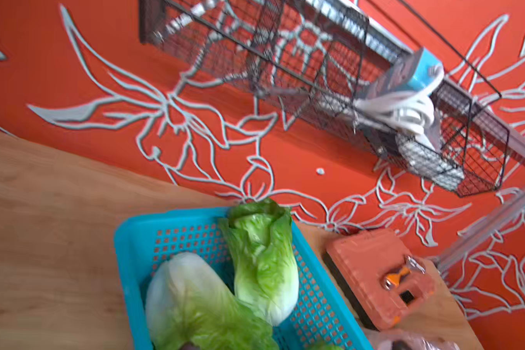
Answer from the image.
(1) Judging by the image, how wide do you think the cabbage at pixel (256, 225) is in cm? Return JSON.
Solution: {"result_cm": 8.3}
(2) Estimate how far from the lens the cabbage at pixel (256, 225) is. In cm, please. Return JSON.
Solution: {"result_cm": 33.5}
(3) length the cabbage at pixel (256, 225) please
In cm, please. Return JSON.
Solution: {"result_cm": 16.2}
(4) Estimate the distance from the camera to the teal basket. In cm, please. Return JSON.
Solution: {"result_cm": 33.2}
